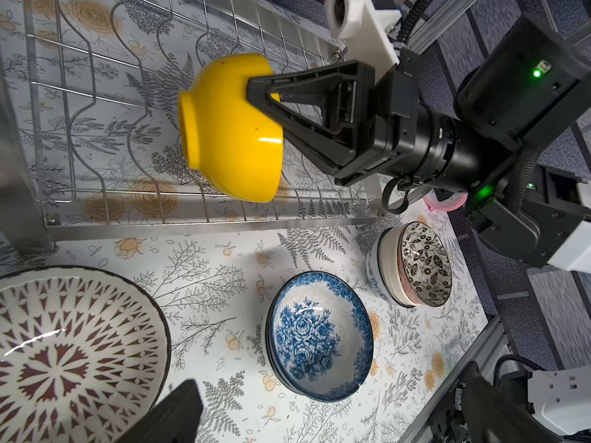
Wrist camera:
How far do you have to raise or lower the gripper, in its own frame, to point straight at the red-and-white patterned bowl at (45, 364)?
6.7 centimeters down.
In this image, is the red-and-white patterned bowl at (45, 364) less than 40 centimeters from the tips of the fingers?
Yes.
